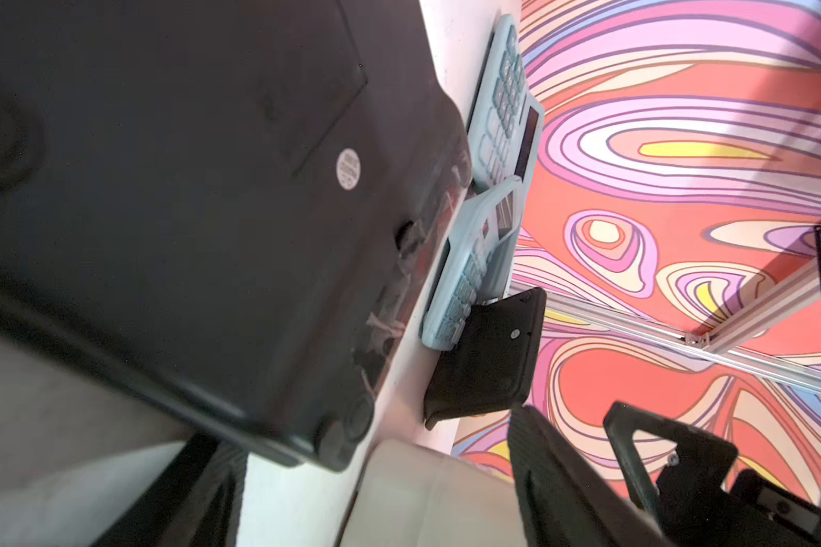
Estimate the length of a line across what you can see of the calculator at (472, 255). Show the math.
Physical size ≈ 13.6 cm
Edge pixels: (432, 348), (507, 177)
Size in pixels = sqrt((507 - 432)^2 + (348 - 177)^2) = 187 px
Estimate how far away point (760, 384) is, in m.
0.698
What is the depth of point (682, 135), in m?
0.455
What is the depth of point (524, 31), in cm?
42.5
